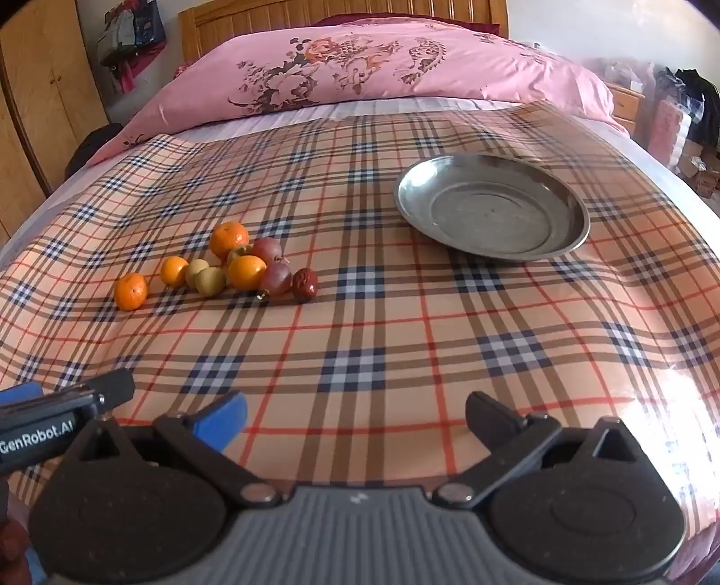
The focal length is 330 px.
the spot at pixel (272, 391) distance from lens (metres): 0.197
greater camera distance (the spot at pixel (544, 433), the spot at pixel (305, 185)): spot at pixel (305, 185)
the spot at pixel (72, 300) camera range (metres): 0.328
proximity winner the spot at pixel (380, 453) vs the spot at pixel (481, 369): spot at pixel (380, 453)
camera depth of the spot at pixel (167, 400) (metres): 0.199
